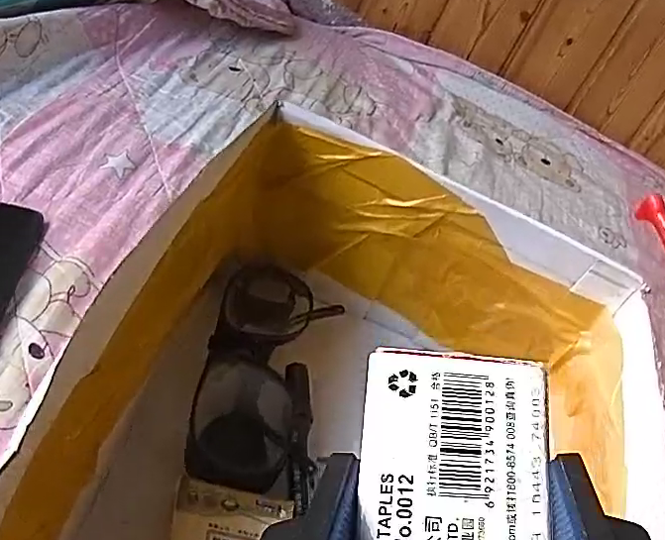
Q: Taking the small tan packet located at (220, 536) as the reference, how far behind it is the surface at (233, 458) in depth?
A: It's 38 mm deeper.
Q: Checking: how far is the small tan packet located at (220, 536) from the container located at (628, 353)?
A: Around 219 mm, point to point.
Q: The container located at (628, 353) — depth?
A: 284 mm, roughly.
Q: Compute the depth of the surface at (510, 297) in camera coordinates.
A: Somewhere near 338 mm.
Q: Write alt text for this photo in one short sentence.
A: A gripper holds a small white box with a barcode over an open box containing dark sunglasses.
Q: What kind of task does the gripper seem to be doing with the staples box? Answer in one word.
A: Packing
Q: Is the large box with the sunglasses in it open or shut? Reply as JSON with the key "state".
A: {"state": "open"}
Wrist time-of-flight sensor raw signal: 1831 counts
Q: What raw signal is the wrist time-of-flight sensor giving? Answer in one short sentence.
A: The wrist time-of-flight sensor is giving a raw signal of 1831 counts.
